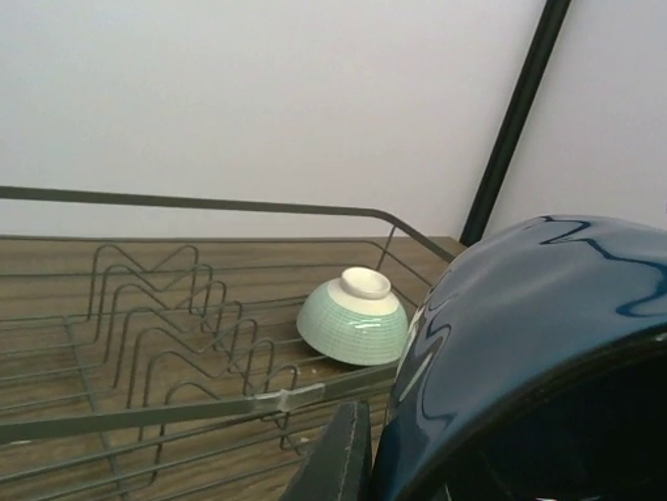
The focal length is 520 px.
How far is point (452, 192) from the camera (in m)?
0.93
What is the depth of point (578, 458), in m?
0.14
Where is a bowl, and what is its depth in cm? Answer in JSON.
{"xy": [354, 320], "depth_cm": 46.5}
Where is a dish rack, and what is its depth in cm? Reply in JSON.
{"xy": [142, 371], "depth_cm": 40.5}
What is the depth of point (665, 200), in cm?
74.4
